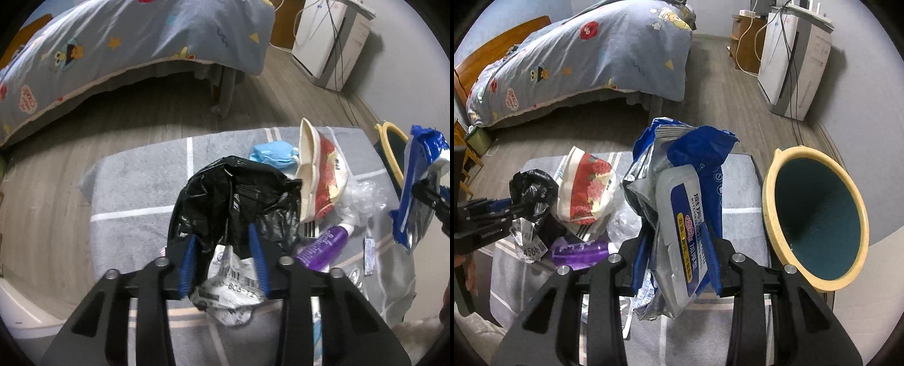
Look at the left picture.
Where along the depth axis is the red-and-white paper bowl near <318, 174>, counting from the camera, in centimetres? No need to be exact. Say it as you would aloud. fourteen centimetres
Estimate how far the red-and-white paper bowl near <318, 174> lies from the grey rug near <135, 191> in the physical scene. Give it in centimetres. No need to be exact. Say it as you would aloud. twenty centimetres
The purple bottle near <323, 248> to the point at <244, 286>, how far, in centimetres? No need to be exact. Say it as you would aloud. ten centimetres
